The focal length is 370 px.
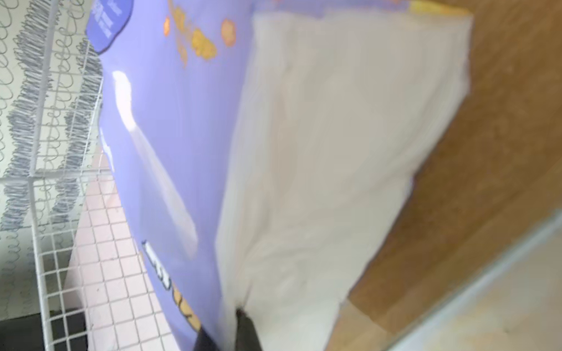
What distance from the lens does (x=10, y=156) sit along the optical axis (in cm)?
37.2

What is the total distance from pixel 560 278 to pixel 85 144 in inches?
17.20

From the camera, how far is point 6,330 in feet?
1.218

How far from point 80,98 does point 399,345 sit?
37.1 cm

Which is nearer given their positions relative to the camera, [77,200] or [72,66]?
[72,66]

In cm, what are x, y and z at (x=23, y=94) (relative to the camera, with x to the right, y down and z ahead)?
(-26.0, -7.5, 33.4)

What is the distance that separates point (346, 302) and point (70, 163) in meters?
0.401

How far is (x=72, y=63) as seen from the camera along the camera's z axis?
0.343 meters

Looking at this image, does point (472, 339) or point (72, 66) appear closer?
point (472, 339)

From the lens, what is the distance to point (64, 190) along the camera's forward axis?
1.469ft

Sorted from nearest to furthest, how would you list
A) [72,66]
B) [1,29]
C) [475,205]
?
[475,205], [1,29], [72,66]

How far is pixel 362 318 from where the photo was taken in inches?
5.37

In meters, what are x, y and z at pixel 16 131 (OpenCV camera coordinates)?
(-0.281, -0.043, 0.355)

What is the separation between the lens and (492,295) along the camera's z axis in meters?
0.119

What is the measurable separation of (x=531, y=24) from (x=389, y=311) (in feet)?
0.277

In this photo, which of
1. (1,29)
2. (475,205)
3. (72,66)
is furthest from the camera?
(72,66)

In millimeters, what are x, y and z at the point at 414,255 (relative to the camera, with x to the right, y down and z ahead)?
(38, 21, 121)

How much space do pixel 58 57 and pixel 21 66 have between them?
3.4 cm

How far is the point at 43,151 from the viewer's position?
1.285 feet

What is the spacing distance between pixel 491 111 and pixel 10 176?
0.463 m

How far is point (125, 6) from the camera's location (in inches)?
4.19

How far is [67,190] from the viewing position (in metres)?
0.451
